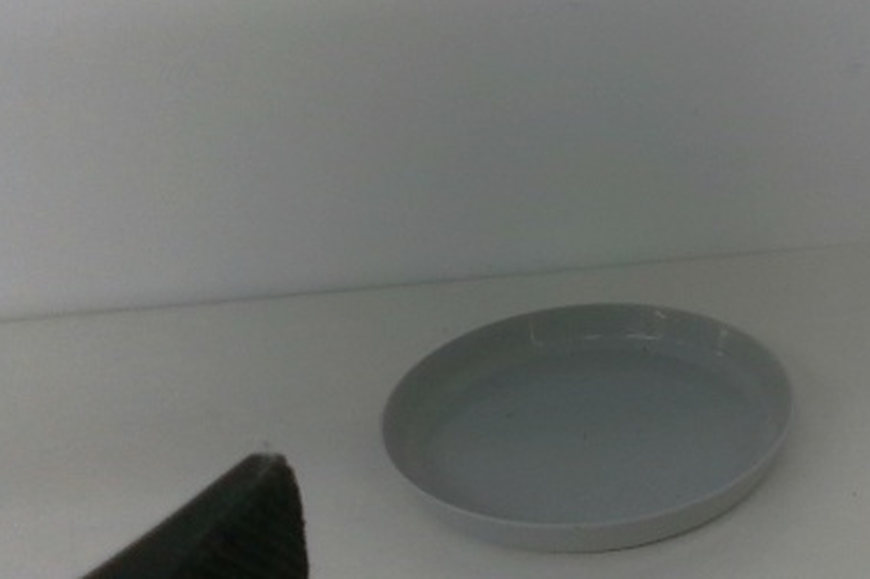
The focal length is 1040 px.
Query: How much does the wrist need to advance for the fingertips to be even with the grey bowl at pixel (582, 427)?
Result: Roughly 0.327 metres.
